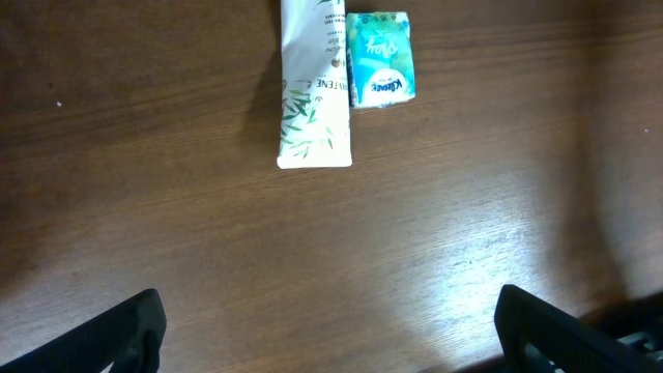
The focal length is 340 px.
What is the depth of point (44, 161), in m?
0.261
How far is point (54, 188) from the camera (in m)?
0.264
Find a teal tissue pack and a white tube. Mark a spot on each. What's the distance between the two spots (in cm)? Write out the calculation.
Teal tissue pack: at (380, 67), depth: about 28.3 cm
White tube: at (314, 103), depth: about 26.2 cm
Difference in the image plane: about 6.5 cm
Depth difference = 28.3 - 26.2 = 2.1 cm
Straight-line distance = sqrt(difference in the image plane^2 + depth difference^2) = sqrt(6.5^2 + 2.1^2) = 6.8 cm
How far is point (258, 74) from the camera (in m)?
0.290
